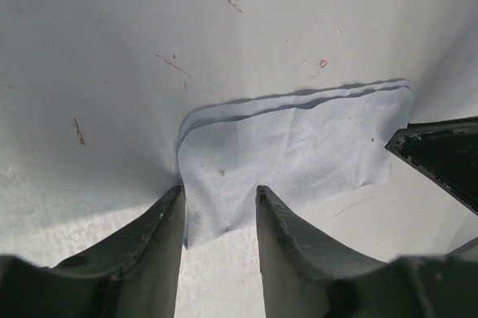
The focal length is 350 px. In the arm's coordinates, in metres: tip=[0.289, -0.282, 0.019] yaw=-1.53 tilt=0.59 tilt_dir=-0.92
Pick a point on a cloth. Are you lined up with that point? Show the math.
Cloth: at (296, 142)
Spot straight below the gripper: (208, 181)
Offset right in the picture ≈ 0.048 m
Offset up in the picture ≈ 0.006 m
Picture right, in the arm's axes = (cos(yaw), sin(yaw)) = (cos(-1.53), sin(-1.53)) = (0.041, -0.999)
Picture up, in the arm's axes = (-sin(yaw), cos(yaw)) = (0.999, 0.041)
Move = offset right × picture right + offset up × picture up = 0.048 × (0.041, -0.999) + 0.006 × (0.999, 0.041) = (0.008, -0.048) m
Target = tip + move = (0.289, -0.282) + (0.008, -0.048) = (0.297, -0.330) m
Length of the move = √(0.008² + (-0.048)²) = 0.049 m
Lined up (within 0.02 m)? 0.049 ≥ 0.02, so no
